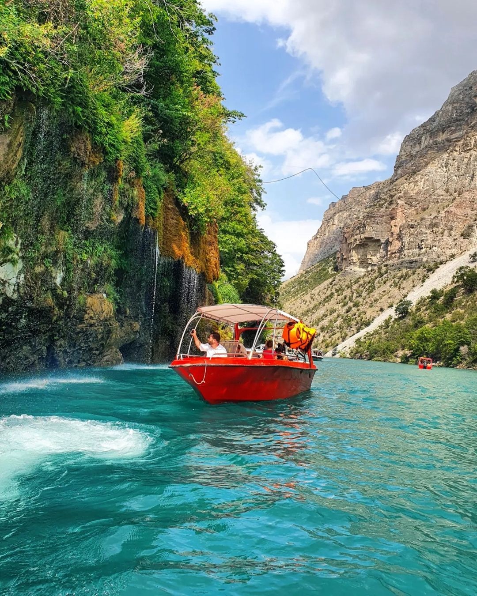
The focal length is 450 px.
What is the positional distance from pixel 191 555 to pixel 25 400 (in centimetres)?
744

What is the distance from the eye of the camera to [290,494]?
200 inches

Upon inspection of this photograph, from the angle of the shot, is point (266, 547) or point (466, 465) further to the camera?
point (466, 465)

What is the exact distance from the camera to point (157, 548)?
3.65 meters

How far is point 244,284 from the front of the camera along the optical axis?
33312mm

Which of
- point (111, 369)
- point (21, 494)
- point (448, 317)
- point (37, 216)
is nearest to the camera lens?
point (21, 494)

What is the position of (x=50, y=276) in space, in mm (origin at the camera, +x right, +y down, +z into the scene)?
(-5308, -604, 12609)

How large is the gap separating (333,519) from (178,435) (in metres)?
3.77

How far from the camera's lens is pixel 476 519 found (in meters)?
4.63

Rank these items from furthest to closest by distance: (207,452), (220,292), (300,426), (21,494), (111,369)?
(220,292)
(111,369)
(300,426)
(207,452)
(21,494)

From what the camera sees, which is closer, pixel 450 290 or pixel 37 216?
pixel 37 216

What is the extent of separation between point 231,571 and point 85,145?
483 inches

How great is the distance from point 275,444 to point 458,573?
4021mm

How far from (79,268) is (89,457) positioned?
30.8 ft

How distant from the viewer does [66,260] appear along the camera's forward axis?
13.3m

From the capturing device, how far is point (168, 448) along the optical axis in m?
6.70

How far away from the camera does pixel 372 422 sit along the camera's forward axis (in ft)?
34.5

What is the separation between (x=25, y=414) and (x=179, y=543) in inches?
204

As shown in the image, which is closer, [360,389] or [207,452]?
[207,452]

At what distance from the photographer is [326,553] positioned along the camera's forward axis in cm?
376

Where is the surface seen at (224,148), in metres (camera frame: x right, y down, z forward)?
(-0.98, -10.23, 30.61)

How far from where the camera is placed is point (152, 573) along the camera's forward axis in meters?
3.30

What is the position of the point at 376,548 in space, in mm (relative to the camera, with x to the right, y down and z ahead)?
(1190, 2171, 3869)
